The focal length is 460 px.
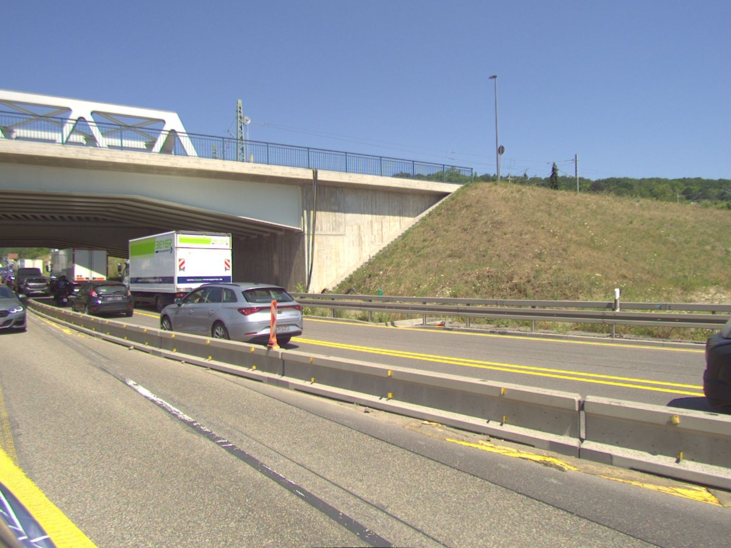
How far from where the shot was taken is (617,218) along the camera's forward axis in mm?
30395

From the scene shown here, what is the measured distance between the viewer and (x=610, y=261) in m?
21.4

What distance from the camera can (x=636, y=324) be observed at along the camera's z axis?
10.7m

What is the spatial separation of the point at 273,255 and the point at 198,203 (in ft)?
21.7

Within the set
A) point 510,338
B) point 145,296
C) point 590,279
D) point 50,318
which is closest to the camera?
point 510,338

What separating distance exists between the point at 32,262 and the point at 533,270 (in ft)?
273

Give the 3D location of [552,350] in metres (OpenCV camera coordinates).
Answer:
(3.99, 1.58, 9.76)

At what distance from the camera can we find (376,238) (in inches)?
1179

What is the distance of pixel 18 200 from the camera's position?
77.1 feet

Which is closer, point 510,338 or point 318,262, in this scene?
point 510,338

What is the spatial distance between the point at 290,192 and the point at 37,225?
34.2m

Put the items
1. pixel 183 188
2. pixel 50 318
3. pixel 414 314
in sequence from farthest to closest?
pixel 183 188 > pixel 50 318 > pixel 414 314

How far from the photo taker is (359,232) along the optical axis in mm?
29405

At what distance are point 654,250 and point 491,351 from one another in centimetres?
2086

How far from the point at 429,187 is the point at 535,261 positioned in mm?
12040

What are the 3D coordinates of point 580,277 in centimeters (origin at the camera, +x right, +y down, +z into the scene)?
(900, 16, 1916)

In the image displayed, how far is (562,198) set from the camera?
32.4 metres

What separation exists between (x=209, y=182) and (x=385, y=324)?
14.9 metres

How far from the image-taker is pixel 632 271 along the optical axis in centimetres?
2123

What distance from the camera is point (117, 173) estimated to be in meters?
23.4

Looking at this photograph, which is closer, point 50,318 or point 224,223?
point 50,318

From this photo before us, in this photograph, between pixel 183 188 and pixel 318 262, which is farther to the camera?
pixel 318 262

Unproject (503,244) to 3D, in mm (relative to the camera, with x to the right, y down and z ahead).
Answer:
(6724, -1391, 22255)
